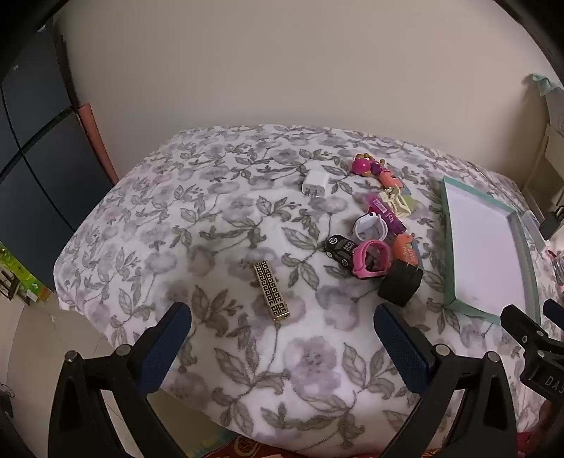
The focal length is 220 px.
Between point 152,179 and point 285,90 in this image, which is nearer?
point 152,179

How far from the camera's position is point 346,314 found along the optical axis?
0.802 feet

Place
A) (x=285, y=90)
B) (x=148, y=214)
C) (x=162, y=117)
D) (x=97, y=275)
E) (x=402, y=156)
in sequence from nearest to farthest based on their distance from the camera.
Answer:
(x=97, y=275)
(x=148, y=214)
(x=402, y=156)
(x=285, y=90)
(x=162, y=117)

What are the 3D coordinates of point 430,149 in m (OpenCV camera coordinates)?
(0.428, -0.266, 0.473)

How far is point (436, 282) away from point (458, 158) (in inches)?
18.76

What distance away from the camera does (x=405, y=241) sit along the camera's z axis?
274 millimetres

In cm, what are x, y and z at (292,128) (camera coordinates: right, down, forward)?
(3.4, -34.0, 58.5)

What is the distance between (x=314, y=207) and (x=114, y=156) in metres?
1.49

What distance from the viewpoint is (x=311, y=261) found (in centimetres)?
29.6

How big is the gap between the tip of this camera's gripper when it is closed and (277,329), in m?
0.13

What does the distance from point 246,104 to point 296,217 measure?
523 millimetres

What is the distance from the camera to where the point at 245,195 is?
39.8cm

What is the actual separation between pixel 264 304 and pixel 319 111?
0.57 meters

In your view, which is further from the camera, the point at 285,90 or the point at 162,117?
the point at 162,117

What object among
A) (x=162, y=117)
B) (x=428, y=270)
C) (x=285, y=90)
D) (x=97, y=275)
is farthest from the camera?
(x=162, y=117)

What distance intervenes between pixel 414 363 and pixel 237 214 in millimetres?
344

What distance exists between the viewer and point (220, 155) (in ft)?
1.71

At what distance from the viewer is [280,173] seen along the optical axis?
435 millimetres

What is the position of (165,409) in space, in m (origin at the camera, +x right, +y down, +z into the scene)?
(-0.142, 0.205, 0.177)

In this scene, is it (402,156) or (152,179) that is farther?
(152,179)

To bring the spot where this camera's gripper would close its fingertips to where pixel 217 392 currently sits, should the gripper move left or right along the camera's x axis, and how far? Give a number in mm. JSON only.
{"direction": "left", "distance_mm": 72}

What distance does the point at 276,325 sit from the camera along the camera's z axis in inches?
9.62

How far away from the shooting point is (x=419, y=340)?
0.07 m

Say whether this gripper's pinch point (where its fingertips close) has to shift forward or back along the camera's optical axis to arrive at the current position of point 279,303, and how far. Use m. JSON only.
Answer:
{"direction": "forward", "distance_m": 0.117}

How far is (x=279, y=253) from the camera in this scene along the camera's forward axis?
1.016 feet

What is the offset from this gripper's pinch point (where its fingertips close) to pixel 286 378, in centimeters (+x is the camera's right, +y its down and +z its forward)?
(0.6, 11.4, 7.3)

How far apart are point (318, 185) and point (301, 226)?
83 millimetres
